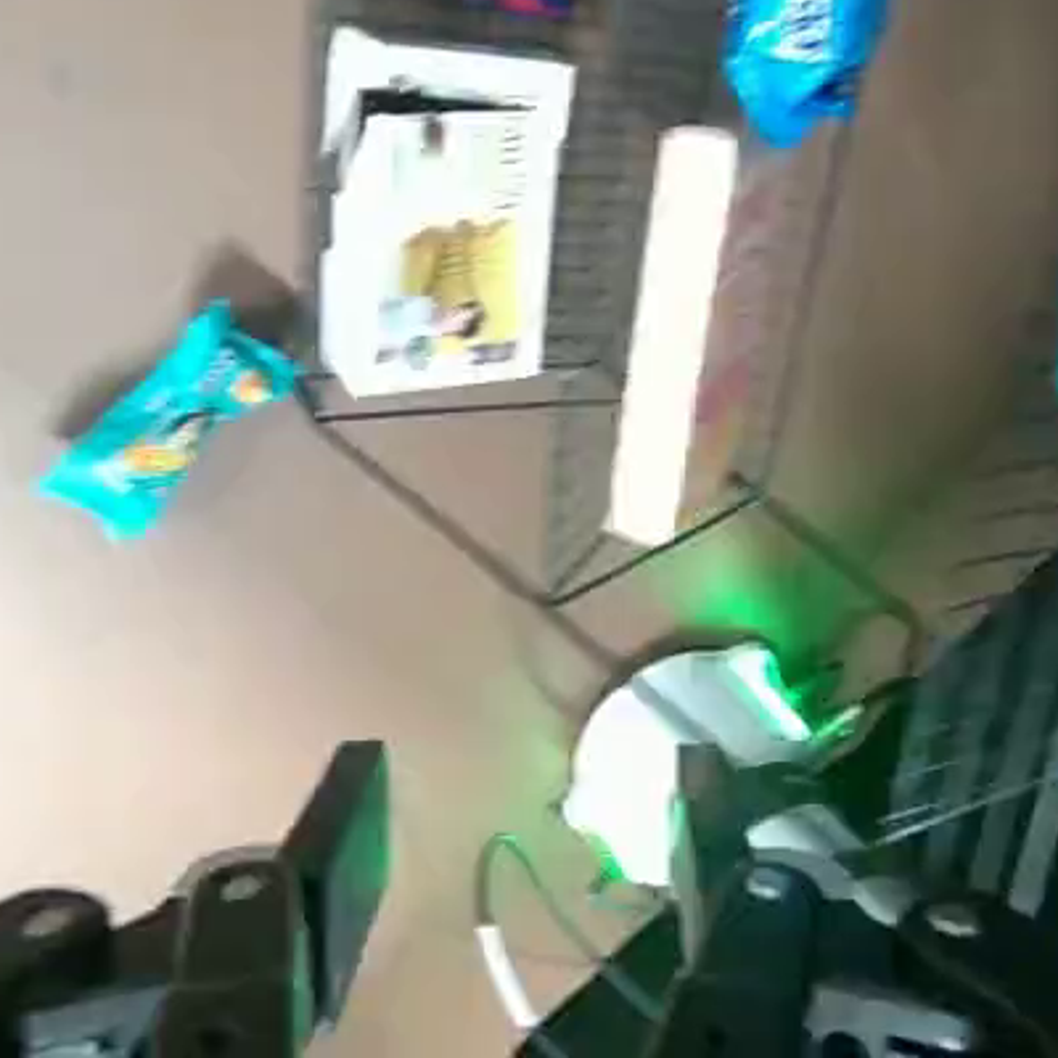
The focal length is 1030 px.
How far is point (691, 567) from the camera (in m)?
0.71
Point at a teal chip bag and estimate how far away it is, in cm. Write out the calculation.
Position in the image: (122, 469)
Edge pixels: (90, 512), (255, 340)
Apparent size = √((255 − 90)² + (512 − 340)²) = 238 px
Real size ≈ 11.0 cm
Depth = focal length × real size ÷ apparent size = 1030 × 11.0 ÷ 238 = 47.6 cm
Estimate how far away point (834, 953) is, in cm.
9.9
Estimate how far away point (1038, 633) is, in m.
0.90
